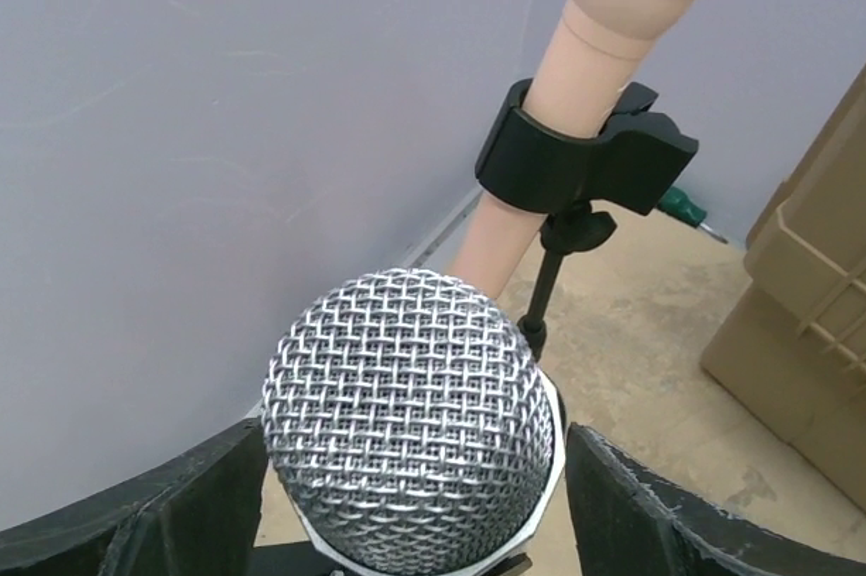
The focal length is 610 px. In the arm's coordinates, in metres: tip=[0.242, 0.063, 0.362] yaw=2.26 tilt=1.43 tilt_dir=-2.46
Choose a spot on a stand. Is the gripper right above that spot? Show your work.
Stand: pixel (543, 170)
Going straight down, the gripper lands at: (417, 436)
Gap right in the picture ≈ 0.048 m
Gap up in the picture ≈ 0.134 m
Picture right, in the arm's axes = (cos(yaw), sin(yaw)) = (cos(2.26), sin(2.26)) = (-0.636, 0.772)
Picture up, in the arm's axes = (-sin(yaw), cos(yaw)) = (-0.772, -0.636)
Move = gap right * picture right + gap up * picture up = 0.048 * (-0.636, 0.772) + 0.134 * (-0.772, -0.636) = (-0.134, -0.048) m
New position = tip + move = (0.242, 0.063) + (-0.134, -0.048) = (0.108, 0.015) m
Distance to move = sqrt((-0.134)^2 + (-0.048)^2) = 0.142 m
Lined up (within 0.02 m)? 0.142 >= 0.02, so no
